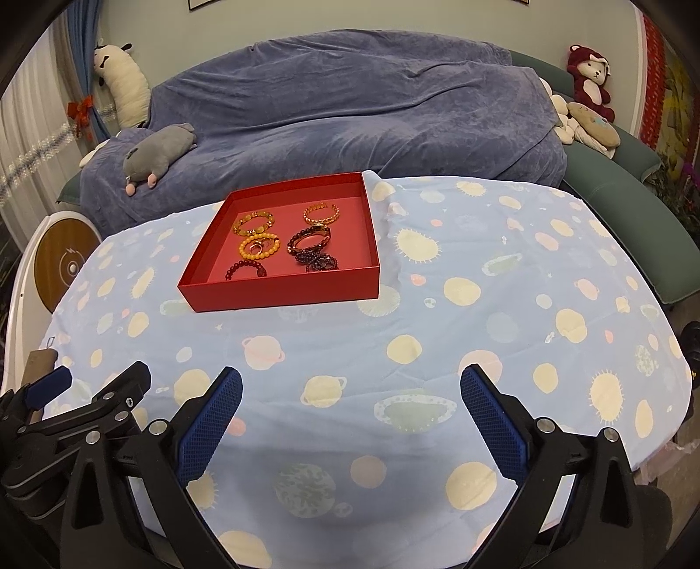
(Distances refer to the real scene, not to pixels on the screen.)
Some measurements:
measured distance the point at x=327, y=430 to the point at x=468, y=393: 5.9in.
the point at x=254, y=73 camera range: 36.9in.
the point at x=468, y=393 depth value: 4.1in.
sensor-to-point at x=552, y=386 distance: 8.3in.
